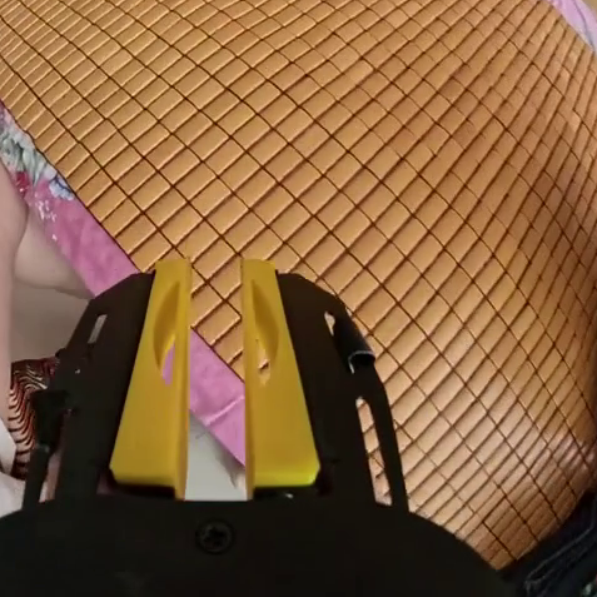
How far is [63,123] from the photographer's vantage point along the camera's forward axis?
33.7 cm

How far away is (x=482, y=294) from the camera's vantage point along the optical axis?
1.333ft

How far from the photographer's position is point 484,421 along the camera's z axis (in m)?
0.403

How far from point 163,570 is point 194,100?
1.433 feet

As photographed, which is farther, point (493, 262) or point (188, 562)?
point (493, 262)

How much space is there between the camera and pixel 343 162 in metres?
0.388

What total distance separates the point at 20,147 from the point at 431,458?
2.165ft

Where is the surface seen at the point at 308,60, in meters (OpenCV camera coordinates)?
(0.027, -0.299, 0.388)

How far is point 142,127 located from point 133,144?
0.083 feet

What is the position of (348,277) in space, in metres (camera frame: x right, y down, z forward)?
(0.054, -0.022, 0.382)

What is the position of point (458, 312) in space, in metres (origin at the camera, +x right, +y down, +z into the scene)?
(0.189, 0.019, 0.401)

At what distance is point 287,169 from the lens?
0.378m

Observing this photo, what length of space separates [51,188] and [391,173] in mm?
420

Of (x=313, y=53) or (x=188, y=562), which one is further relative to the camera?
(x=313, y=53)

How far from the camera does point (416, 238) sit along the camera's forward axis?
1.300 ft

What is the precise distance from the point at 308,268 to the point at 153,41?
1.194 ft

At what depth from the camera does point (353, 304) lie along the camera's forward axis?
38.2cm

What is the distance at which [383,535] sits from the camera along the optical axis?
0.052 m

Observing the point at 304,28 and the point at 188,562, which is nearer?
the point at 188,562

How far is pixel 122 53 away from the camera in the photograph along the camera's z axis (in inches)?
13.79

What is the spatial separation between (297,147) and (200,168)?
0.374 ft
